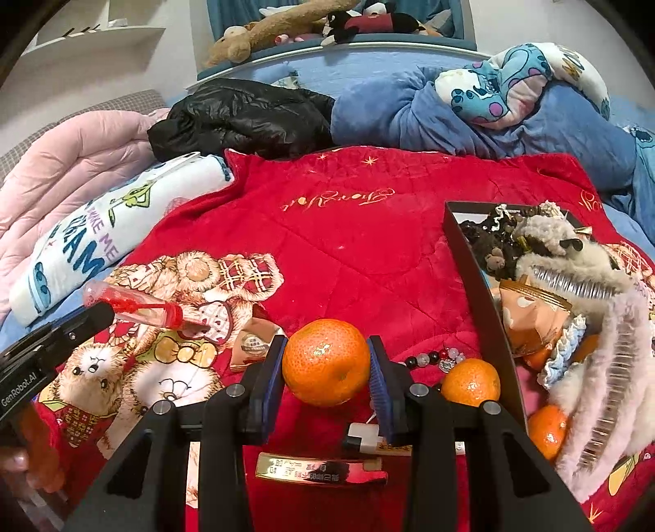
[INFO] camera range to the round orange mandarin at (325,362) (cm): 10
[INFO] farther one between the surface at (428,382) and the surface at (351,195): surface at (351,195)
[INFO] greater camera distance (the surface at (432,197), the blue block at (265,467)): Not in the image.
